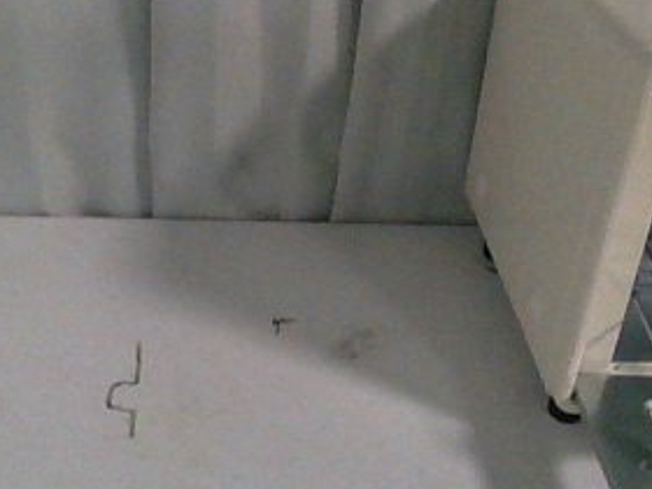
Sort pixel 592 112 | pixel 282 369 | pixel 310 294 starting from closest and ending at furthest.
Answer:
pixel 592 112 → pixel 282 369 → pixel 310 294

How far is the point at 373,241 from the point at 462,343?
108 mm

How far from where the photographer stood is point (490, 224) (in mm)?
556

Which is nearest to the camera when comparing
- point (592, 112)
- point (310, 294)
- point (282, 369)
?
point (592, 112)

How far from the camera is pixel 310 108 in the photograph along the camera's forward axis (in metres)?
0.569

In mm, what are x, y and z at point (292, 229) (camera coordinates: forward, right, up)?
(612, -23, 10)

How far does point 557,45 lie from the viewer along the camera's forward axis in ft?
1.462

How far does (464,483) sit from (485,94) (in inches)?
9.14

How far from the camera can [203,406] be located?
0.470 meters

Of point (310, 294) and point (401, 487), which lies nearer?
point (401, 487)

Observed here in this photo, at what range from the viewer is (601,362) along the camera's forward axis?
43.6 centimetres

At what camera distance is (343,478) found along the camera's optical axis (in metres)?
0.438

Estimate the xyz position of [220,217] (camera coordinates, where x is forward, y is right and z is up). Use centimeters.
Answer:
(61.3, -7.1, 1.8)

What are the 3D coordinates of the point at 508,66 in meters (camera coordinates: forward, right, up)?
(0.519, 0.100, 0.098)

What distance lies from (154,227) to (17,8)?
167 millimetres

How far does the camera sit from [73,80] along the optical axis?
1.784 ft

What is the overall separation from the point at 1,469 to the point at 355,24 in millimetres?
309

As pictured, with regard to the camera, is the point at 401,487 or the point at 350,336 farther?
the point at 350,336

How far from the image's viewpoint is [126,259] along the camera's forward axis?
22.49 inches

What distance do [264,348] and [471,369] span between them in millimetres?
111

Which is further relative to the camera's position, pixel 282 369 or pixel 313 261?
pixel 313 261

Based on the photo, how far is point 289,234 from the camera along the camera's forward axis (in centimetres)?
60.9

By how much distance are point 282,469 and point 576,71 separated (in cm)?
22.5
